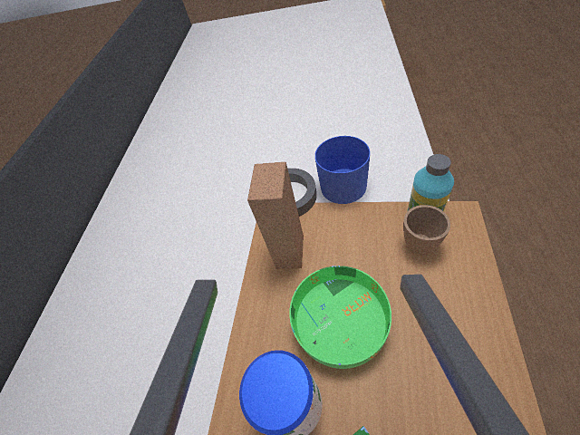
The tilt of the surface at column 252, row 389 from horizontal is 0°.
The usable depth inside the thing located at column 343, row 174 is 7.7 cm.
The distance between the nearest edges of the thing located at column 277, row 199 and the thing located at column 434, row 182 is 17.9 cm.
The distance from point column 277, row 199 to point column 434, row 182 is 23.1 cm.
